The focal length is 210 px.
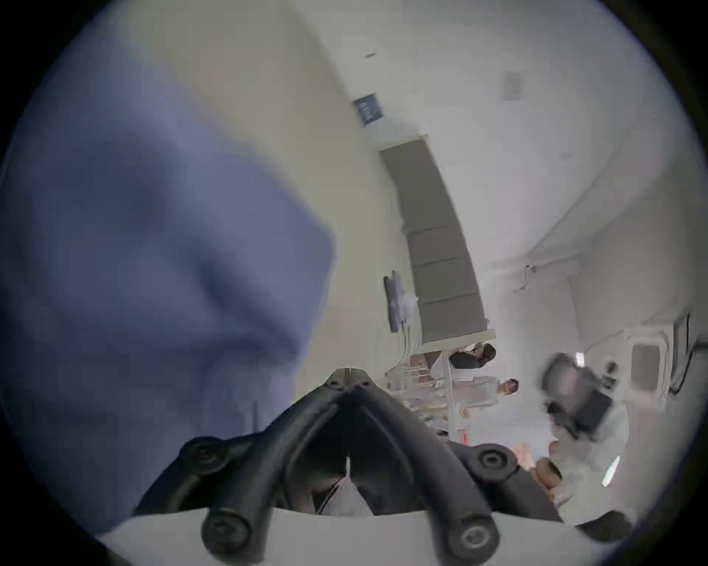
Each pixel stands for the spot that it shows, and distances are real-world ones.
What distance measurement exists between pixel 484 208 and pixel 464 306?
5.848 ft

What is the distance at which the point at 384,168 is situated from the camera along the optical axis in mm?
1025

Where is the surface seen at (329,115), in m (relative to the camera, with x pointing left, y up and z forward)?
(0.055, 0.372, 0.363)

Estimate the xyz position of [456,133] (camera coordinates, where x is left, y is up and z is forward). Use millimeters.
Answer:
(-684, 1005, 1054)

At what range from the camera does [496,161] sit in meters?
1.259

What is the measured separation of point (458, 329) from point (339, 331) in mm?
687

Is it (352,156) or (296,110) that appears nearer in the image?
(296,110)

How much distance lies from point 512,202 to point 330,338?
2.593 m

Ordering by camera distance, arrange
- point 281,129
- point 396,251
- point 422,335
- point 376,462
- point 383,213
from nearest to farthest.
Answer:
point 376,462, point 281,129, point 383,213, point 396,251, point 422,335

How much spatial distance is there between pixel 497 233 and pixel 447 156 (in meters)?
1.891

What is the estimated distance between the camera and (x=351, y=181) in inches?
15.97

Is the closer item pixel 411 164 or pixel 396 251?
pixel 396 251

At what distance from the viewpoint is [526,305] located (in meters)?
3.858

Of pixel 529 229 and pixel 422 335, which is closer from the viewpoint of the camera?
pixel 422 335

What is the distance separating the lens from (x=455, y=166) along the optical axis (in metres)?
1.373

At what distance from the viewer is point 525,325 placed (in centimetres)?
375.7

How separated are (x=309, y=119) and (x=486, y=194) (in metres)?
2.106

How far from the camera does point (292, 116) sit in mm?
217

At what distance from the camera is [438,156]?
126.9 cm

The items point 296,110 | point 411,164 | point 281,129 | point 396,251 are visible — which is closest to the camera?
point 281,129

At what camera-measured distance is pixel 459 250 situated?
0.832 m

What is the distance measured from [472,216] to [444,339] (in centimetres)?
192.5

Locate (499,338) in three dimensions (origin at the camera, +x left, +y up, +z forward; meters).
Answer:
(-3.344, -1.265, 3.960)
